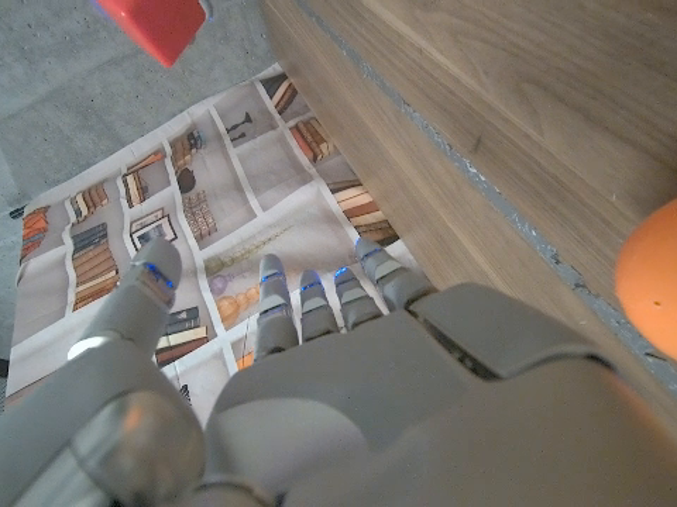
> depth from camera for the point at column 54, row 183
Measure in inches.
33.4 in
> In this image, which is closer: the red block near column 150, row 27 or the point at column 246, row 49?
the red block near column 150, row 27
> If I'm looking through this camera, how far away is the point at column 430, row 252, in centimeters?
50.3 cm
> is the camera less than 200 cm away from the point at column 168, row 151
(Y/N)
Y
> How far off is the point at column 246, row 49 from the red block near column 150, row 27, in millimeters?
806 mm
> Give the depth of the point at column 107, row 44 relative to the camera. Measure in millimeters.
699 mm
